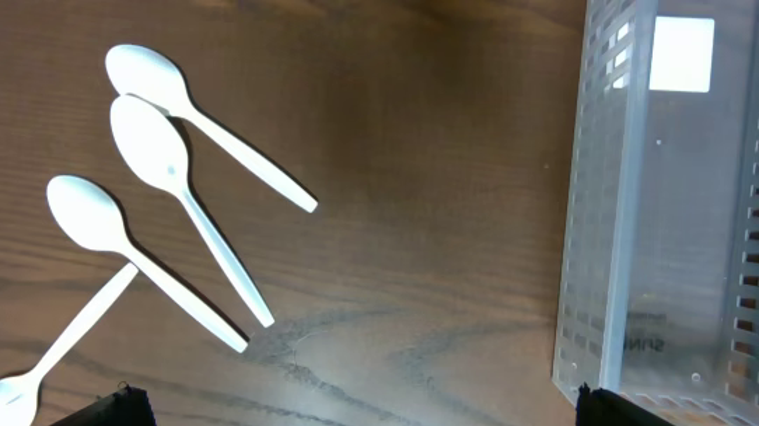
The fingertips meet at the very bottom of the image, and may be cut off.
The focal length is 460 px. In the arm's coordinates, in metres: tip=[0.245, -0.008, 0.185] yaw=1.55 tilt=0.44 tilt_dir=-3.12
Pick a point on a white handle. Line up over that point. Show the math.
White handle: at (226, 259)
Spot straight below the gripper: (363, 302)
Offset right in the picture ≈ -0.089 m
Offset up in the picture ≈ 0.025 m
Picture right, in the arm's axes = (cos(yaw), sin(yaw)) = (cos(1.55), sin(1.55)) = (0.021, 1.000)
Picture up, in the arm's axes = (-sin(yaw), cos(yaw)) = (-1.000, 0.021)
Move = offset right × picture right + offset up × picture up = -0.089 × (0.021, 1.000) + 0.025 × (-1.000, 0.021) = (-0.027, -0.088) m
Target = tip + move = (0.245, -0.008) + (-0.027, -0.088) = (0.218, -0.096) m
Length of the move = √((-0.027)² + (-0.088)²) = 0.092 m
Lined up to begin with (within 0.02 m)? 0.092 ≥ 0.02, so no
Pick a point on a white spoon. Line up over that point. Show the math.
White spoon: at (146, 135)
Spot straight below the gripper: (363, 302)
Offset right in the picture ≈ -0.137 m
Offset up in the picture ≈ 0.103 m
Picture right, in the arm's axes = (cos(yaw), sin(yaw)) = (cos(1.55), sin(1.55)) = (0.021, 1.000)
Picture up, in the arm's axes = (-sin(yaw), cos(yaw)) = (-1.000, 0.021)
Move = offset right × picture right + offset up × picture up = -0.137 × (0.021, 1.000) + 0.103 × (-1.000, 0.021) = (-0.106, -0.135) m
Target = tip + move = (0.245, -0.008) + (-0.106, -0.135) = (0.139, -0.143) m
Length of the move = √((-0.106)² + (-0.135)²) = 0.172 m
Lined up to begin with (within 0.02 m)? 0.172 ≥ 0.02, so no
